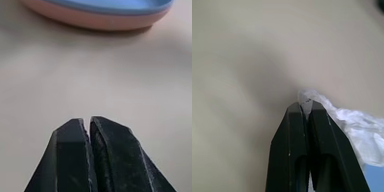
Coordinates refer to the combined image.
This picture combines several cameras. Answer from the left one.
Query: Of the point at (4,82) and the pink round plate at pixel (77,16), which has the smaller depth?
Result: the point at (4,82)
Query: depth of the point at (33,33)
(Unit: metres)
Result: 0.356 metres
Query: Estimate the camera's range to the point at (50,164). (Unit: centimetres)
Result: 7.3 centimetres
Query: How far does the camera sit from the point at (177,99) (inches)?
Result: 12.2 inches
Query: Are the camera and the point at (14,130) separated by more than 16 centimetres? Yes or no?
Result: yes
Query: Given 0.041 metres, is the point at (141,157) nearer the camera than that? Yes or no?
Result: no
